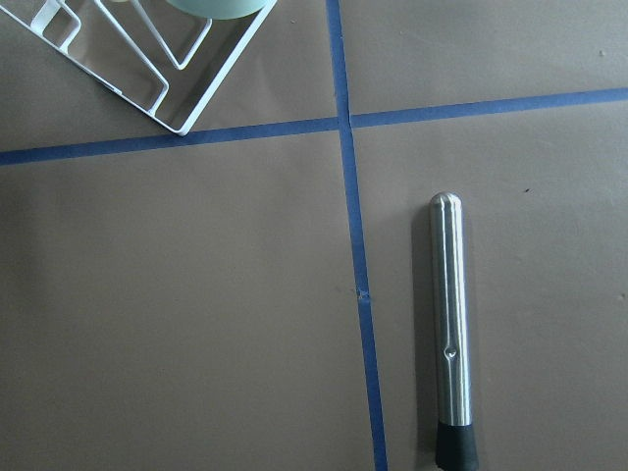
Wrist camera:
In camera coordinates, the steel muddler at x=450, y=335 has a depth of 350 mm.
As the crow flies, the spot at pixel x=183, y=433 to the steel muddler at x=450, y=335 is 220 mm.
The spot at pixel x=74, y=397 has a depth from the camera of 350 mm.
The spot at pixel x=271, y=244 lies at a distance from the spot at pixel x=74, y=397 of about 192 mm.
